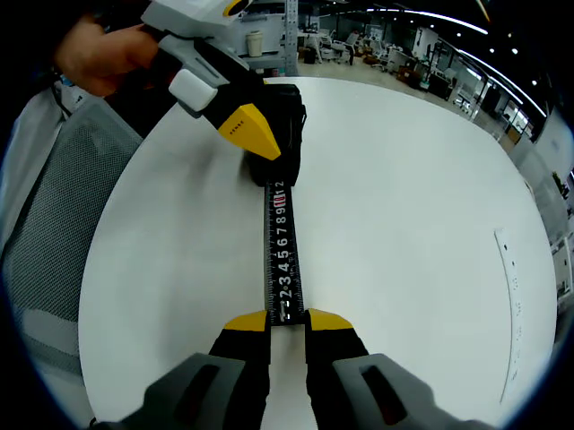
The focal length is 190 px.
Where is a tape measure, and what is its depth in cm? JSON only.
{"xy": [283, 299], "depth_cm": 11.5}
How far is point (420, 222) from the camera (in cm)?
16.7
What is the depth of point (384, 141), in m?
0.234
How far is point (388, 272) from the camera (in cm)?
14.2
